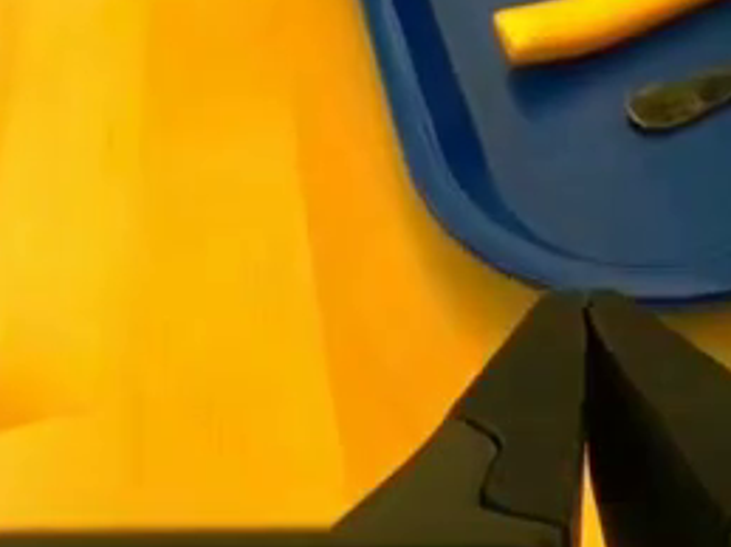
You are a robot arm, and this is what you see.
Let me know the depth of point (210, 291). Roughly 258 millimeters
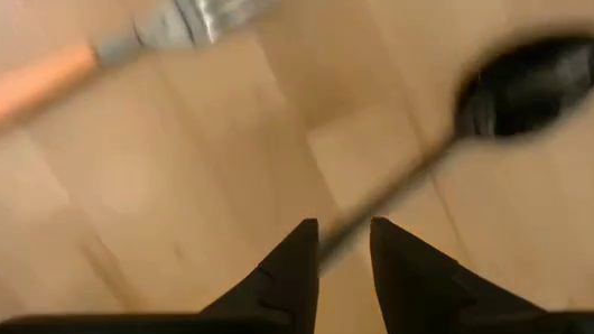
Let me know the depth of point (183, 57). Roughly 167 millimeters
